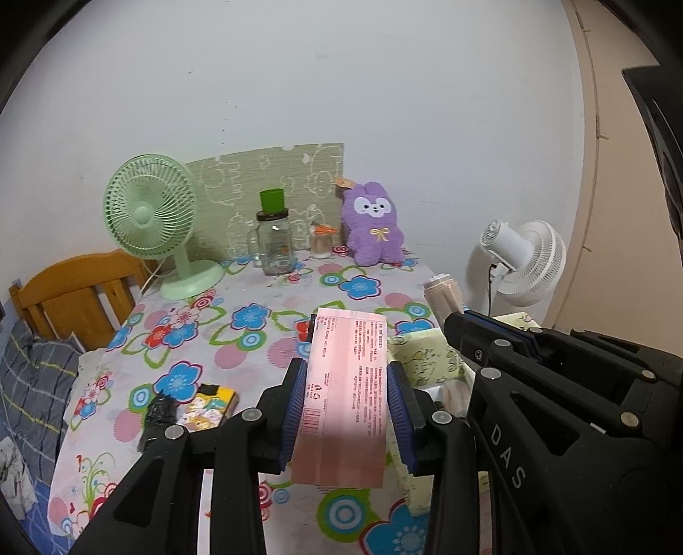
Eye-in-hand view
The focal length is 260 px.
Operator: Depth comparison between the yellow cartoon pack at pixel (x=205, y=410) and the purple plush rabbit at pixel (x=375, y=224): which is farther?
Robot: the purple plush rabbit
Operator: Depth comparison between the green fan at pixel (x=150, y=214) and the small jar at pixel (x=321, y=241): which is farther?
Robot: the small jar
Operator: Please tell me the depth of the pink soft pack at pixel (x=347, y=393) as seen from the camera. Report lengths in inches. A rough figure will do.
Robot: 4 inches
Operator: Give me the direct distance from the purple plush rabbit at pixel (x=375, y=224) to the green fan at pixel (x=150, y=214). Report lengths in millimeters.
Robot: 478 millimeters
